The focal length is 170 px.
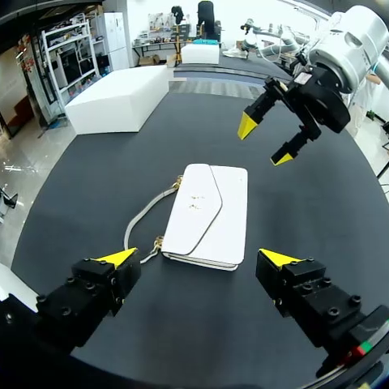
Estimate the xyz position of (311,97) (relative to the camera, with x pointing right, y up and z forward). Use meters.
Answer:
(0.155, 0.128, 0.161)

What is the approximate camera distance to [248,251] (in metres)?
0.314

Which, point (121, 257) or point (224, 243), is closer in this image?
point (121, 257)

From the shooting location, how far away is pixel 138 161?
45.7 centimetres

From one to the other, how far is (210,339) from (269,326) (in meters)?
0.111

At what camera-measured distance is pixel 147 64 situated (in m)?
4.066

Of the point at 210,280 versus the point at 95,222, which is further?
the point at 95,222

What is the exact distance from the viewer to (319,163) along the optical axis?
46.0cm

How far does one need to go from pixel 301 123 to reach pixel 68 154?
958 millimetres

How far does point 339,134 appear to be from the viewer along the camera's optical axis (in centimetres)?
59.4

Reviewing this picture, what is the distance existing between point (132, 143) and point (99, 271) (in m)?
0.510

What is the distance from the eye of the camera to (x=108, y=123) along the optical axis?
516 millimetres

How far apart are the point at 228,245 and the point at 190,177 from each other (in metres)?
0.158

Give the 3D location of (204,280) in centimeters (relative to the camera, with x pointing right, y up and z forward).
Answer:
(1.8, -15.7, 28.4)

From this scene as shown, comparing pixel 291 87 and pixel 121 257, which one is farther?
pixel 291 87

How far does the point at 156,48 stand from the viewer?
3.744m

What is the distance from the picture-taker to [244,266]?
0.297m

